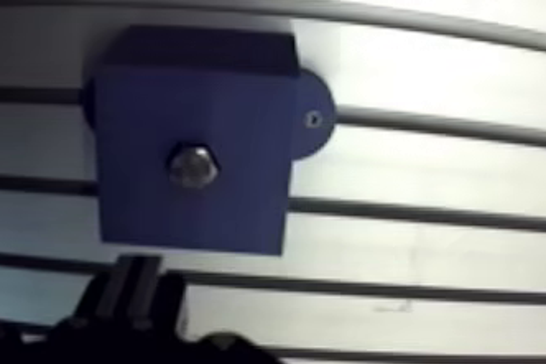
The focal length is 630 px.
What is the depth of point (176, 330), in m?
0.146
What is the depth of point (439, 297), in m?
0.351
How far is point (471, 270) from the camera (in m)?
0.338
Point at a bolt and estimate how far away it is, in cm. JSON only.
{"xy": [194, 170], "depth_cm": 23.2}
